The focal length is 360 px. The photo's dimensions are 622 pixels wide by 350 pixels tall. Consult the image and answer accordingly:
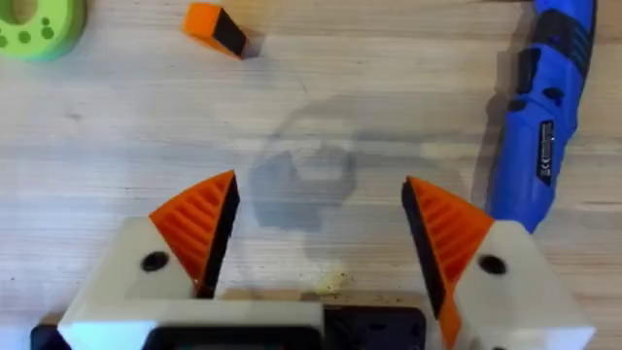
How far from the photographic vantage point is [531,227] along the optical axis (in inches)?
11.41

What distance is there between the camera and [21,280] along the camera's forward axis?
33.2 centimetres

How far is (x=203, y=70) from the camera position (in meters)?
0.31

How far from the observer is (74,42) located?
301mm

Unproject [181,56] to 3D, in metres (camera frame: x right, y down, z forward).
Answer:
(-0.116, -0.098, 0.307)

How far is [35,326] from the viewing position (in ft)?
1.10

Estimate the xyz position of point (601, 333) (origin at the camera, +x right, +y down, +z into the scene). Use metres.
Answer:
(0.277, 0.159, 0.344)

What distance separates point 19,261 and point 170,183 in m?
0.16

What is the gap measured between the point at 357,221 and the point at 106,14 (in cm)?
28.2

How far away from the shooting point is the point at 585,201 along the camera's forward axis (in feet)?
1.07

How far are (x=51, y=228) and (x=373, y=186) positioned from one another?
298mm

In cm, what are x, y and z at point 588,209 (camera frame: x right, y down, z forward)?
(25.3, 3.7, 32.8)

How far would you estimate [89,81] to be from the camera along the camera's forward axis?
30.8cm

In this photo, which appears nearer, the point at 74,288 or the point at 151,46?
the point at 151,46

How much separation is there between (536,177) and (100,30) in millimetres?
380

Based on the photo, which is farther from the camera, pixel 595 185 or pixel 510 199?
pixel 595 185

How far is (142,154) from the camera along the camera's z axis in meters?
0.32

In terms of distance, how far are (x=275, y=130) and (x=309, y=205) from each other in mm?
75

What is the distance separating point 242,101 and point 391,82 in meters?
0.13

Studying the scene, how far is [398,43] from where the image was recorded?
307mm

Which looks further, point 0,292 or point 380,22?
point 0,292
